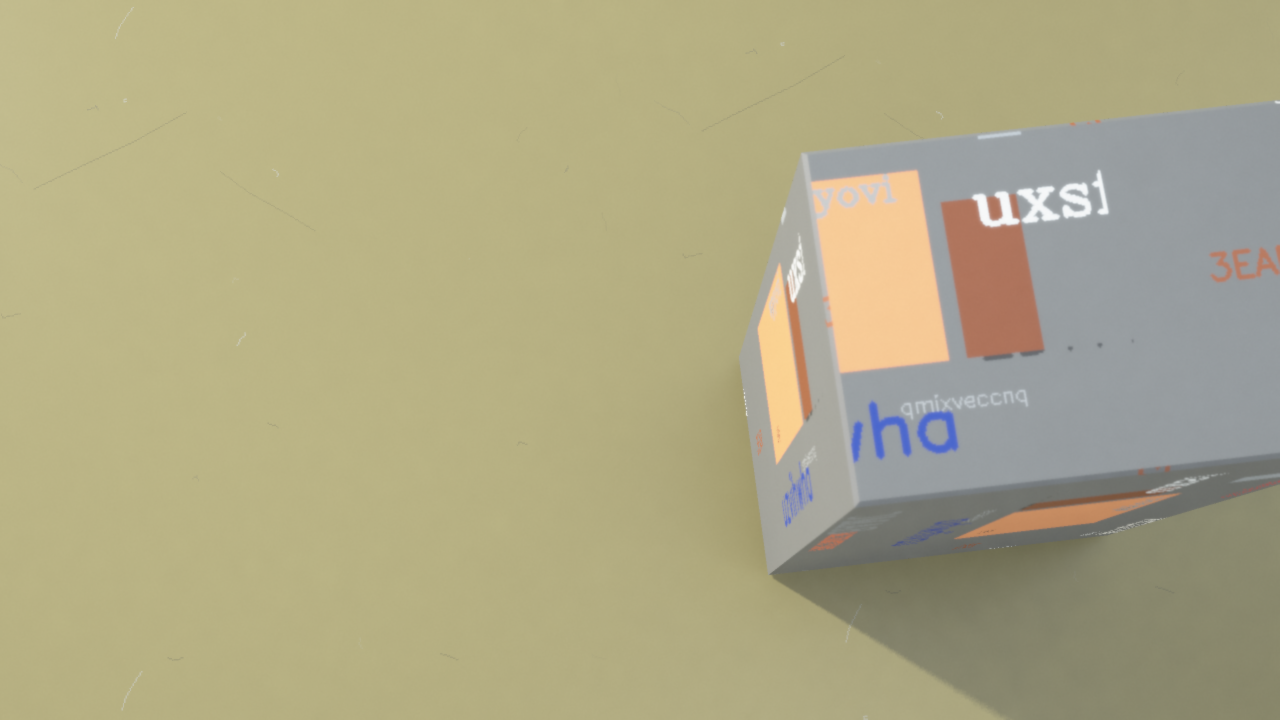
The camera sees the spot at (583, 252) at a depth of three hundred eighty-nine millimetres.
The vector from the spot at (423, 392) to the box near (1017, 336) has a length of one hundred ninety-eight millimetres.
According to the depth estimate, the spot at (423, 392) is three hundred eighty-one millimetres from the camera.
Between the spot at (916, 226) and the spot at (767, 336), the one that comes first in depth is the spot at (916, 226).
